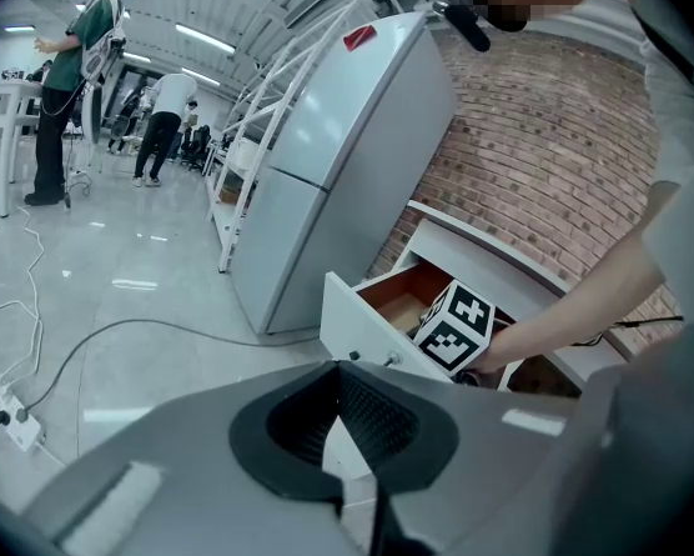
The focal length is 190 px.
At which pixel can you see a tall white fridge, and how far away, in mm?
[342, 155], 511 mm

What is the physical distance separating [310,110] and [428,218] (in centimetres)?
67.7

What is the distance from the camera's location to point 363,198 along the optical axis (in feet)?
2.25

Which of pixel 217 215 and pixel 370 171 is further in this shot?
pixel 217 215

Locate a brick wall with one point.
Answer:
[542, 143]

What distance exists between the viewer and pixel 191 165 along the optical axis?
3.25 m

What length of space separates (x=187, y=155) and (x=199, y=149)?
0.32 m

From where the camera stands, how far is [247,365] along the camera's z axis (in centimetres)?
63.2

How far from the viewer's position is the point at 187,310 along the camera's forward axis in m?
0.67

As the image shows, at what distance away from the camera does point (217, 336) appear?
0.66 meters

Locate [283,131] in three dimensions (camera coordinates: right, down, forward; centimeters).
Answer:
(-28.7, -68.0, 71.0)

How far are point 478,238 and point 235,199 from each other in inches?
81.19

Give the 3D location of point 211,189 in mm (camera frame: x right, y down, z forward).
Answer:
(-1642, -1079, 1843)

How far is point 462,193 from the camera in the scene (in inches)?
31.53

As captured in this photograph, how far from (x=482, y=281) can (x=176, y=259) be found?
137.7cm

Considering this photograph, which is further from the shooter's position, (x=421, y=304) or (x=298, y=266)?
(x=298, y=266)

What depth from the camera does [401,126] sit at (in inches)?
23.06

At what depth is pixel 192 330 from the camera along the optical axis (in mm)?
614

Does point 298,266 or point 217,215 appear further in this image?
point 217,215
